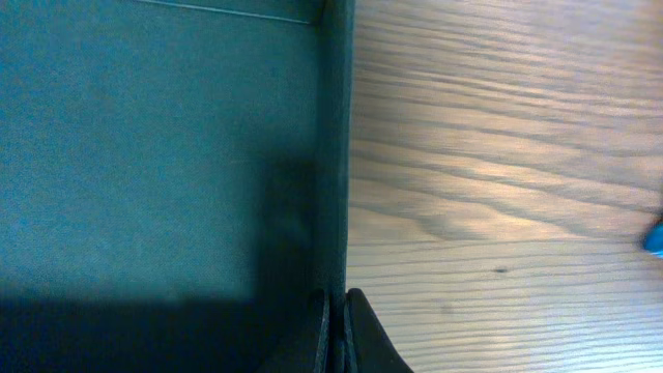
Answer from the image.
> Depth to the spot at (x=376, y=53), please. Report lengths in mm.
185 mm
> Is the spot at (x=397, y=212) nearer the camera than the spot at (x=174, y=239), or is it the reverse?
The spot at (x=174, y=239)
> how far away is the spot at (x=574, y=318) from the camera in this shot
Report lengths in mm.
194 mm
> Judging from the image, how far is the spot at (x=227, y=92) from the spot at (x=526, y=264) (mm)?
186 mm
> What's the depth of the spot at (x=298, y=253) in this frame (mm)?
156 mm
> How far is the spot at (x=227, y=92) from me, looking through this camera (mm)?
158 mm
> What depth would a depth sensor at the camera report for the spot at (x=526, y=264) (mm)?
191 mm
